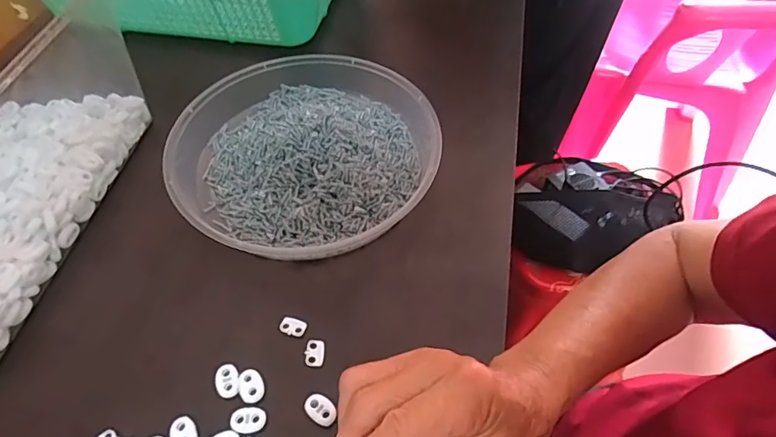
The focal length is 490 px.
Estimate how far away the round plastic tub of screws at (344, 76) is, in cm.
43.9
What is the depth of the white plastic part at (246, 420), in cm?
32.1
